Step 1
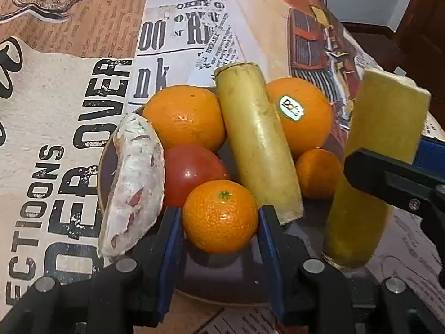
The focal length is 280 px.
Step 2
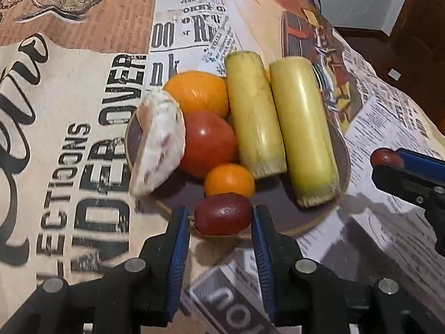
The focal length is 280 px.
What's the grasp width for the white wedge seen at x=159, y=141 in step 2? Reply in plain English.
To fit around the white wedge seen at x=159, y=141 in step 2, the fingers should spread 1.0 in.

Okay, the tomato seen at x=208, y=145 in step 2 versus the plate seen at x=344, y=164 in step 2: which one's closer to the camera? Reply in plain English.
From the camera's viewpoint, the closer of the tomato seen at x=208, y=145 in step 2 and the plate seen at x=344, y=164 in step 2 is the tomato.

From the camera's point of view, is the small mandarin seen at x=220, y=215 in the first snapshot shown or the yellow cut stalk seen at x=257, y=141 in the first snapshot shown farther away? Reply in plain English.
Of the yellow cut stalk seen at x=257, y=141 in the first snapshot shown and the small mandarin seen at x=220, y=215 in the first snapshot shown, the one with the larger depth is the yellow cut stalk.

